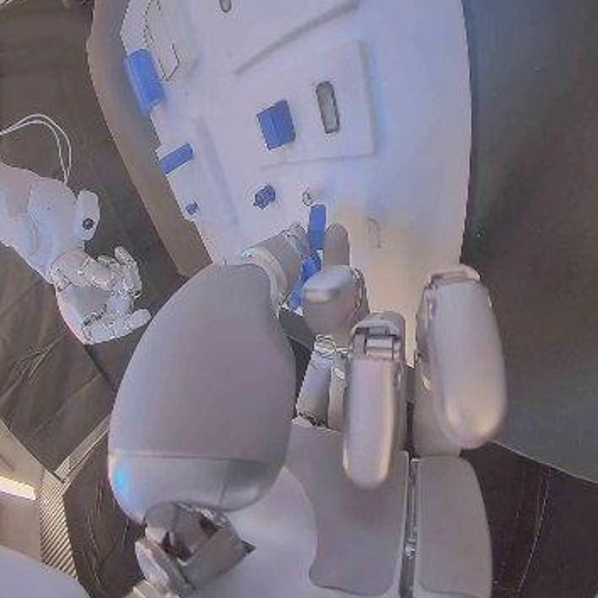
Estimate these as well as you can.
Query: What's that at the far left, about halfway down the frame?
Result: It's another robot arm and hand, white with jointed fingers.
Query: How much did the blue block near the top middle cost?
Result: Can't tell its price from a photo.
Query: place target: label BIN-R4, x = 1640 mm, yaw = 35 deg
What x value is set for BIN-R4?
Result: x is 1640 mm.
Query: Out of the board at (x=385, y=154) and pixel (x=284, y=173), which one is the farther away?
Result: Pixel (x=284, y=173) is further.
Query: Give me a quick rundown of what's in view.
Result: A silvery robot hand fills the foreground, reaching over a pale board with several blue parts and some recesses on it. A second, white robot hand is off to the left over dark fabric. There's a dark surface on the right.
